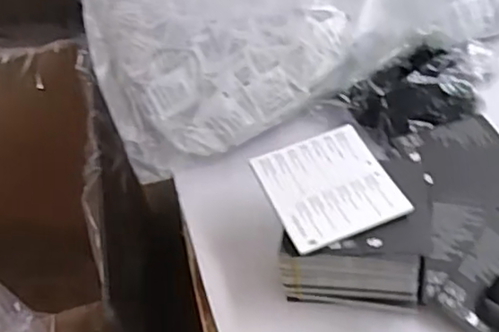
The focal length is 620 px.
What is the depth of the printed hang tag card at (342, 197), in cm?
47.4
